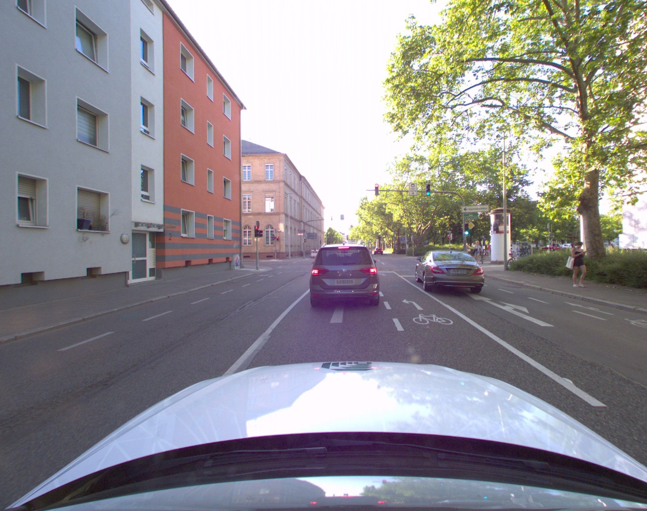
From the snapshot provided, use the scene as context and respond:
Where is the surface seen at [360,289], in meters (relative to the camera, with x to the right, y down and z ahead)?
(0.89, 0.78, 7.29)

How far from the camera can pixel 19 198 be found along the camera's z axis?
8.31 metres

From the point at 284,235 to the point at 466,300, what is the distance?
3345 cm

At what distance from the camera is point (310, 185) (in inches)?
2344

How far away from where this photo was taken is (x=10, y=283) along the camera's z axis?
8.10 metres

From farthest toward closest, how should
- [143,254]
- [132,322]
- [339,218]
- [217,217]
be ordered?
[339,218]
[217,217]
[143,254]
[132,322]

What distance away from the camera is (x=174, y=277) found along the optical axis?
1531cm

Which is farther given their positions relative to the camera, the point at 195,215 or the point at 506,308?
the point at 195,215

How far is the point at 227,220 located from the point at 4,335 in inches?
616

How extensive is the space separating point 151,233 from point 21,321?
305 inches

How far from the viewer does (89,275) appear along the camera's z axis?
35.2 ft

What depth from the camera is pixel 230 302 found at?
910 cm

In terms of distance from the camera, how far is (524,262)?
15557mm

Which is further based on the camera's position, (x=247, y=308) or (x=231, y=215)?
(x=231, y=215)

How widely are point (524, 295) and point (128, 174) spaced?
1452 cm

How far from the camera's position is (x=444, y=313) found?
271 inches

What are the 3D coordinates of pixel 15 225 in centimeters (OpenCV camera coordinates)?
(-767, -76, 819)

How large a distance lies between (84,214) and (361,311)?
933cm

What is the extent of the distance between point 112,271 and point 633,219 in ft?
111

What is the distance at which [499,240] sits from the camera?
2231 centimetres

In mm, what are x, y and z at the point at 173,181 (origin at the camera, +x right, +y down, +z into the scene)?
(-7059, -3475, 14944)

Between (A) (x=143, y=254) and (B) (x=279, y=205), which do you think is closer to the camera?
(A) (x=143, y=254)

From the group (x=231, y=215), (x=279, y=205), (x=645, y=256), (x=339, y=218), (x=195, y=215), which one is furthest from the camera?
(x=339, y=218)
